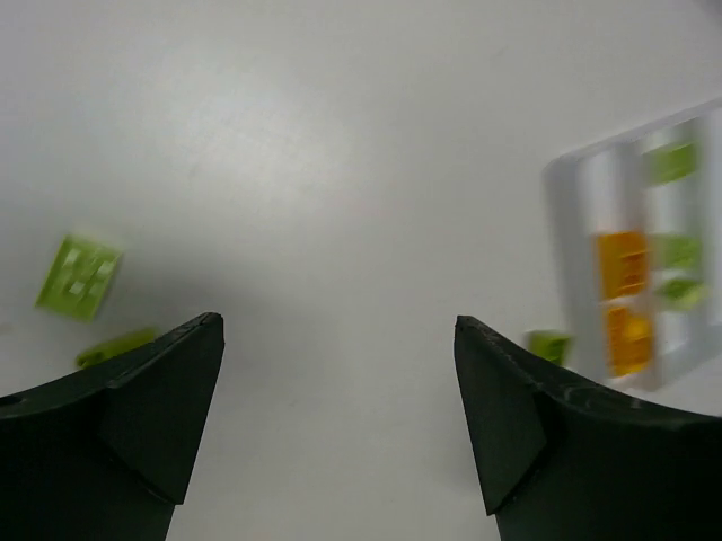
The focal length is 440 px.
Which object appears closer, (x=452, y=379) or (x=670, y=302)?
(x=452, y=379)

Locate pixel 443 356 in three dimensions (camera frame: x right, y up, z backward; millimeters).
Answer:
(85, -76, -413)

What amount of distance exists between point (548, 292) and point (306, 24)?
0.333 m

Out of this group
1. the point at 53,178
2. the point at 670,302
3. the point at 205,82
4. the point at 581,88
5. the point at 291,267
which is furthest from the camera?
the point at 670,302

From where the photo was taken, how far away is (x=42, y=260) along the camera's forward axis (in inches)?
11.15

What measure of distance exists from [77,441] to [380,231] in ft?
1.021

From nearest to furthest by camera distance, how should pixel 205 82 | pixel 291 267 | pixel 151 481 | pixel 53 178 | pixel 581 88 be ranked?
pixel 151 481, pixel 53 178, pixel 205 82, pixel 291 267, pixel 581 88

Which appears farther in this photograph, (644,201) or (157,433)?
(644,201)

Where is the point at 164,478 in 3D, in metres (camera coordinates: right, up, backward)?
(-0.046, -0.049, -0.106)

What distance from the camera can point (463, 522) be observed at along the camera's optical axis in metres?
0.452

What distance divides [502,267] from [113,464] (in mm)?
391

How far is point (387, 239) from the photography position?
0.374 meters

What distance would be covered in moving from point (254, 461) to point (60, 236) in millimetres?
221

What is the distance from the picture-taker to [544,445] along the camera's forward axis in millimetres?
77

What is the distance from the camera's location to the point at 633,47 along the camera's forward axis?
0.445 m

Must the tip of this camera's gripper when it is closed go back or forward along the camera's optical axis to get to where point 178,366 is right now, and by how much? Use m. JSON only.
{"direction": "back", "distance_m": 0.035}

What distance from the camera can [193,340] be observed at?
0.408ft

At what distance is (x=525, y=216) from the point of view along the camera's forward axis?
42.4 cm

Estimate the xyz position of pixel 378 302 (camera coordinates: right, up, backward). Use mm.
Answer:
(22, -24, -379)

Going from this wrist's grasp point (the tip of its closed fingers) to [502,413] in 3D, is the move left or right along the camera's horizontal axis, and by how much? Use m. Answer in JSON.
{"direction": "right", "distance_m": 0.039}

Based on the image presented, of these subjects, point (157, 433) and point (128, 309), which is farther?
point (128, 309)

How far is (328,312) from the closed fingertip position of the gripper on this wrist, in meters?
0.215

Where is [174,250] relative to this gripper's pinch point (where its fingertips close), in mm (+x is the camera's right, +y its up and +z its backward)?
(-121, 34, -163)

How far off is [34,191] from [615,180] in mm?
513

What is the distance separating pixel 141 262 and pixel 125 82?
4.65 inches

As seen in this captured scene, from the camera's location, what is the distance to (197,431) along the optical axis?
0.416 feet

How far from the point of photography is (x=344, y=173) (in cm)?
35.1
